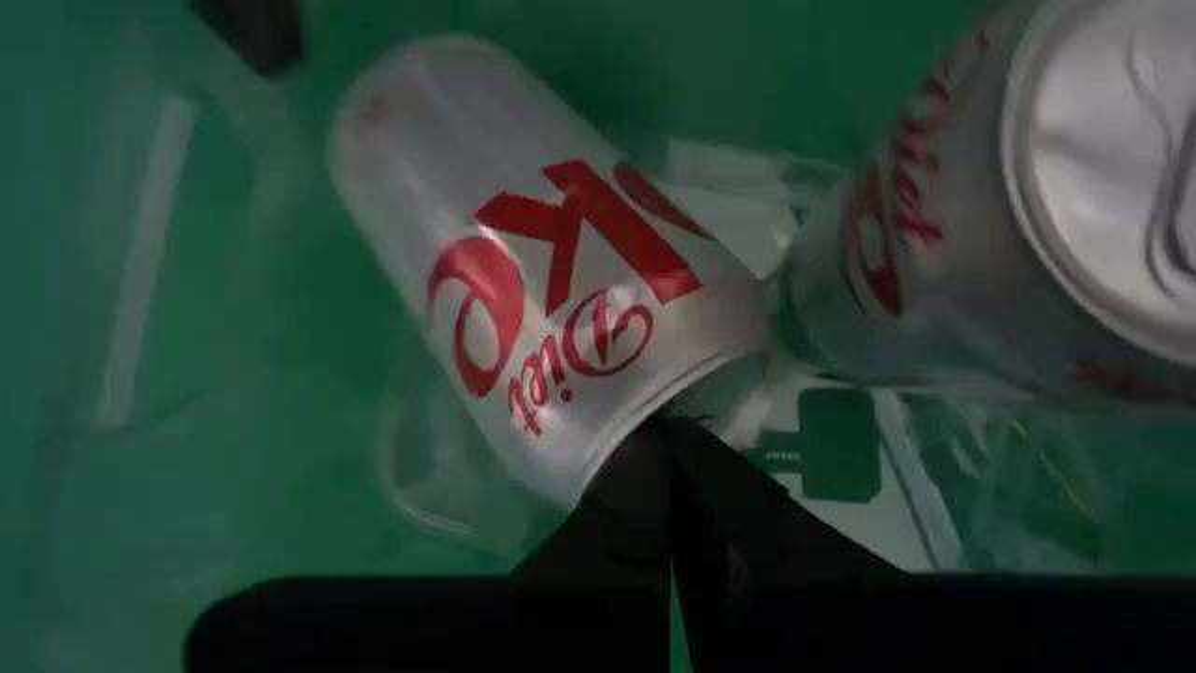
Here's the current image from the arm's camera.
Q1. Which would be the incorrect pick if the instruction was 'take the one on the right in this view', the silver-grey soda can near <1069, 251> or the silver can near <580, 296>?
A1. the silver can

Q2. A curtain drawn across the picture starting from the right side would cover which first, the silver can near <580, 296> or the silver-grey soda can near <1069, 251>?
A2. the silver-grey soda can

